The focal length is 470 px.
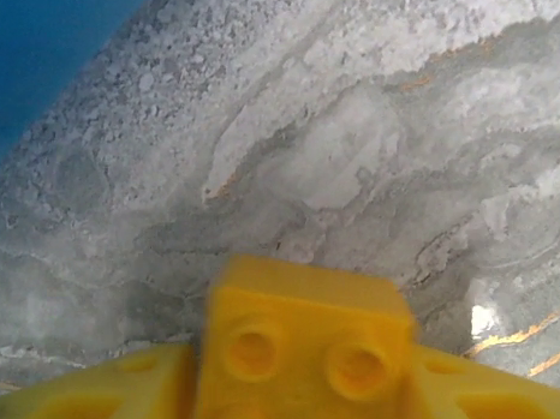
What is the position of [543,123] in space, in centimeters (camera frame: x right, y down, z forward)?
(4.8, -1.6, 8.4)

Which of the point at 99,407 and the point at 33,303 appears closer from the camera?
the point at 99,407

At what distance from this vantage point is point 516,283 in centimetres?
9.0

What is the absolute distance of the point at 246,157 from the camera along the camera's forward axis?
0.09 metres

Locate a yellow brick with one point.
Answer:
(302, 347)

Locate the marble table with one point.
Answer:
[434, 119]

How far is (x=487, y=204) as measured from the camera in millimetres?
88

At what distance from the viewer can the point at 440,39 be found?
8.2 centimetres

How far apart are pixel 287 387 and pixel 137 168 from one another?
0.05 m

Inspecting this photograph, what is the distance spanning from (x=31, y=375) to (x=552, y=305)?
0.11 metres

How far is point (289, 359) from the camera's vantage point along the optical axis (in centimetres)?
7.5

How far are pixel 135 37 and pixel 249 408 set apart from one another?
2.64 inches

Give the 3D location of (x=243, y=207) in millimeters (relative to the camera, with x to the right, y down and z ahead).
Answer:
(-7, -1, 90)

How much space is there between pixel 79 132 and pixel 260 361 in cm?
5.4

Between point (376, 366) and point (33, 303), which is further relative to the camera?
point (33, 303)

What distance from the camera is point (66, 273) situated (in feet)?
0.31

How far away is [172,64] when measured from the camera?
8.6 cm

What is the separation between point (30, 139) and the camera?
0.295ft
